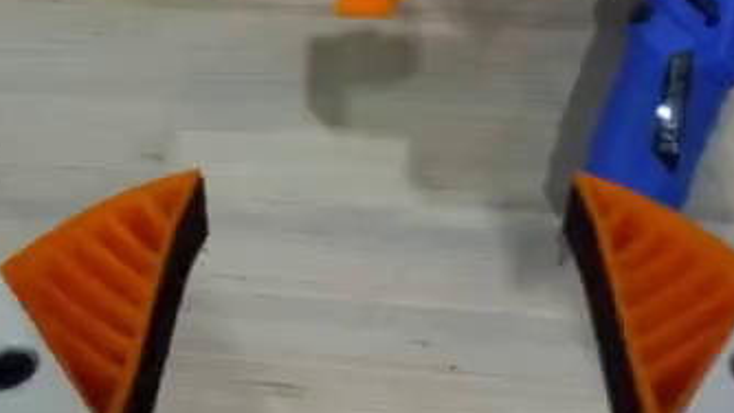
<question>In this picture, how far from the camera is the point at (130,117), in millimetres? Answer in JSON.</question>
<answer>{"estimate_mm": 399}</answer>
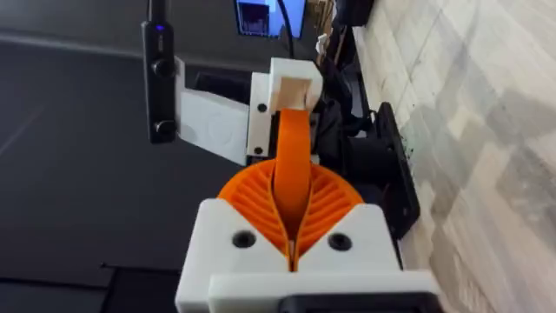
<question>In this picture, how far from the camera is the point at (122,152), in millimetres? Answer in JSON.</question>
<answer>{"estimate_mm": 2803}</answer>
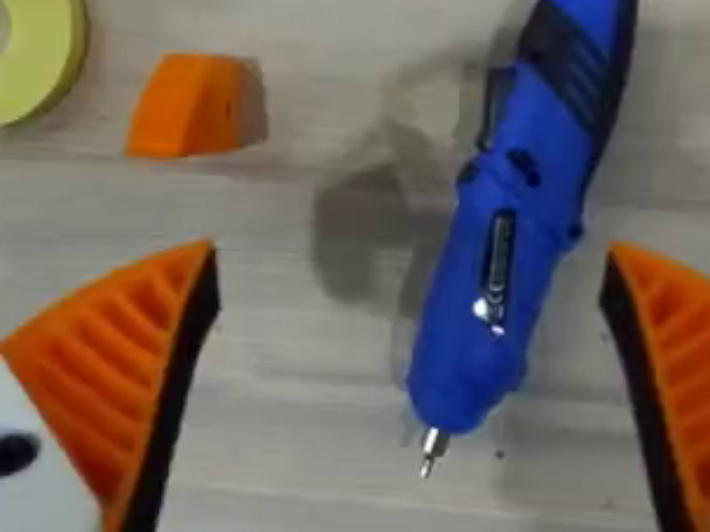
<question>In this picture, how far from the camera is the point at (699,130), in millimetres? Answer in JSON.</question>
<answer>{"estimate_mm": 365}</answer>
